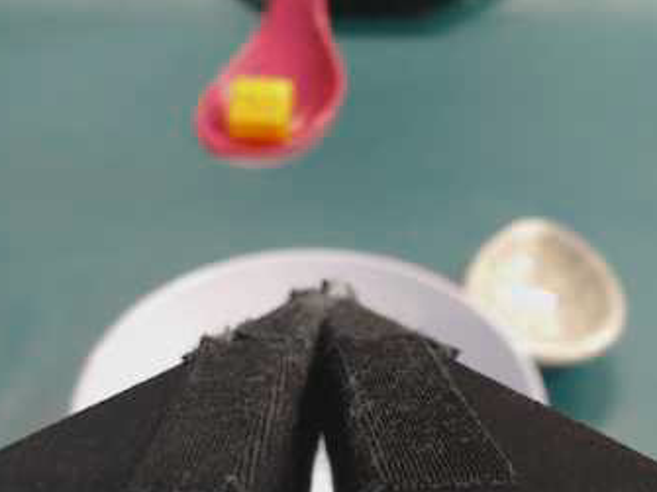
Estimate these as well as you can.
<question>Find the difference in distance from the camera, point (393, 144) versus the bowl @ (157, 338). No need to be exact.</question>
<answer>16 centimeters</answer>
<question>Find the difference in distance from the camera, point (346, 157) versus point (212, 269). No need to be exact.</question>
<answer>11 centimeters</answer>
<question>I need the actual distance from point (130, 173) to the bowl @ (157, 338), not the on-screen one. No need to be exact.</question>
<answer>16 centimeters</answer>
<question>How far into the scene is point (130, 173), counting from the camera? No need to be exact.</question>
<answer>60 centimeters</answer>
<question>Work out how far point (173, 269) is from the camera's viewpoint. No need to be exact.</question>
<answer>55 centimeters</answer>
